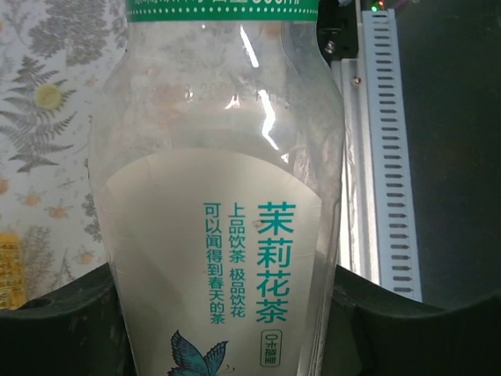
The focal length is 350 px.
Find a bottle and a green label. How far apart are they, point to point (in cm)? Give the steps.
Bottle: at (217, 144), depth: about 6.1 cm
Green label: at (151, 2), depth: about 6.4 cm
Gap in the image plane: about 3.0 cm
Depth gap = 6.4 - 6.1 = 0.3 cm
Total distance = sqrt(gap in the image plane^2 + depth gap^2) = sqrt(3.0^2 + 0.3^2) = 3.0 cm
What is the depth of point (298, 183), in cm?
6.3
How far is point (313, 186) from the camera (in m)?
0.06
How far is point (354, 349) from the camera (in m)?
0.07
